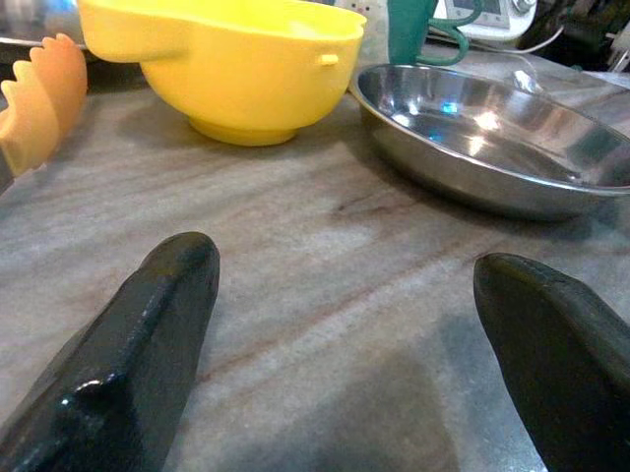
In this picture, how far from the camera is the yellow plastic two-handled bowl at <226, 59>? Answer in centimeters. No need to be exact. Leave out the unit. 15
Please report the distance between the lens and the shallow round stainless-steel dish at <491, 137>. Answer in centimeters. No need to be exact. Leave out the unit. 25
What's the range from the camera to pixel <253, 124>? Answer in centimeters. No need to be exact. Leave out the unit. 18
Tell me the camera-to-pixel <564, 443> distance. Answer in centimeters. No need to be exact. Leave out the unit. 7
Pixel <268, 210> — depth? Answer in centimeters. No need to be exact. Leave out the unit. 15
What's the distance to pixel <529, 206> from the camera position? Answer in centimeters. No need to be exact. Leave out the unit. 17
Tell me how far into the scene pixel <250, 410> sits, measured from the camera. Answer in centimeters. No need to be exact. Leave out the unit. 9
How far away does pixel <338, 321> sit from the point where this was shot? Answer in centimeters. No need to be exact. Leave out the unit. 12
